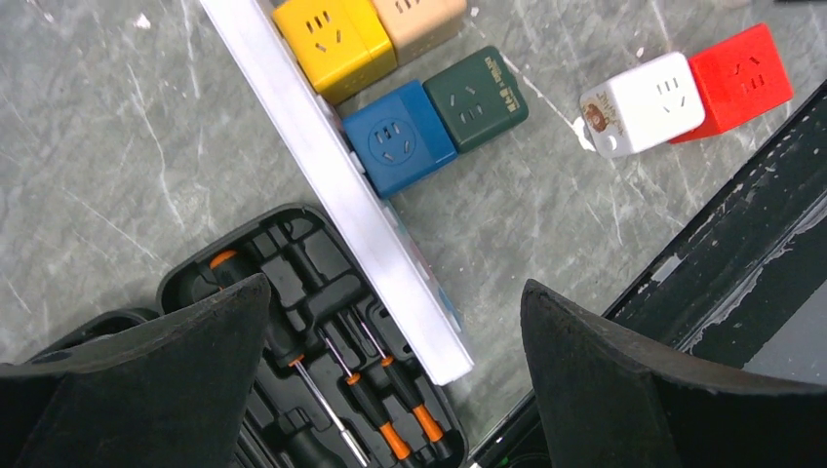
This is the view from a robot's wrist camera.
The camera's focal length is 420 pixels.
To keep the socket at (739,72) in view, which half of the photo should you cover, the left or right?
Left
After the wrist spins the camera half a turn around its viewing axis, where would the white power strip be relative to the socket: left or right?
Right
